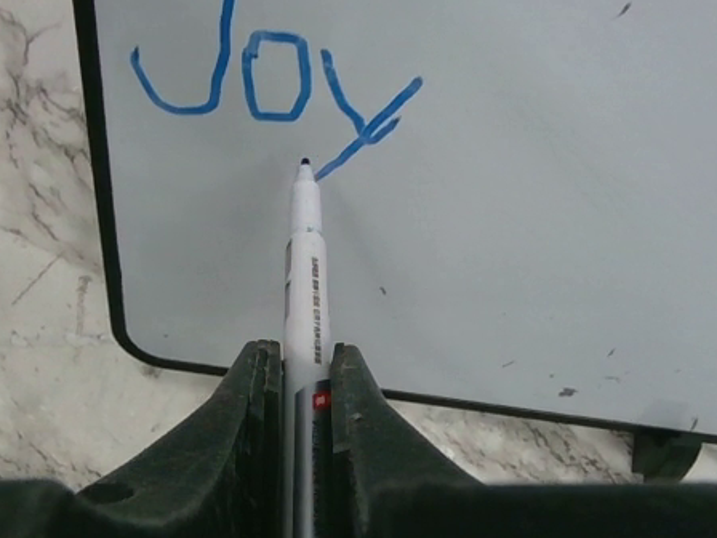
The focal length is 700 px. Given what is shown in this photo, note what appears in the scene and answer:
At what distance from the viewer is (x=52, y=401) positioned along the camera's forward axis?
0.965ft

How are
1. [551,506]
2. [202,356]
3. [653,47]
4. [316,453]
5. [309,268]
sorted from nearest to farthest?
[551,506], [316,453], [309,268], [653,47], [202,356]

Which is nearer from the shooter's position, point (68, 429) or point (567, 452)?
point (68, 429)

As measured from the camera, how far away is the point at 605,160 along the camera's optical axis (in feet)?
0.677

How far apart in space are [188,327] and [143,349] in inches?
0.98

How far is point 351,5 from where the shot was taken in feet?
0.581

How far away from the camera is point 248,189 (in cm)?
21.9

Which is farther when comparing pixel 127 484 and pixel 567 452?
pixel 567 452

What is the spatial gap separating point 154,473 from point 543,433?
0.262m

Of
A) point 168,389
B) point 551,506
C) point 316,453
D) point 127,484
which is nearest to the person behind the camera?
point 551,506

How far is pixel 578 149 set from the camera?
20.4 cm

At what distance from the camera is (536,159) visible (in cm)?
20.7

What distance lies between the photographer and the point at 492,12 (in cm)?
17.7

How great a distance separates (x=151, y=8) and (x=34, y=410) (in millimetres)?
191

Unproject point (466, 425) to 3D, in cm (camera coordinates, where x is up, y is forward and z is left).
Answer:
(-7.0, 31.4, -4.8)

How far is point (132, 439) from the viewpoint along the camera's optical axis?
0.295m

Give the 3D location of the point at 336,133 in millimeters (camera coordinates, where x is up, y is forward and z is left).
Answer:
(40, 203, 6)

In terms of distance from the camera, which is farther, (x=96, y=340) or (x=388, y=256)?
(x=96, y=340)

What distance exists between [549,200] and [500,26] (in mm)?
61

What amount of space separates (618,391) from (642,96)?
0.443 feet

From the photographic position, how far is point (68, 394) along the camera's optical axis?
0.296 metres

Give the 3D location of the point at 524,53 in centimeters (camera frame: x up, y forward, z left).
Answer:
(5.7, 18.5, -4.4)

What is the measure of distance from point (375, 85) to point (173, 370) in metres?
0.154
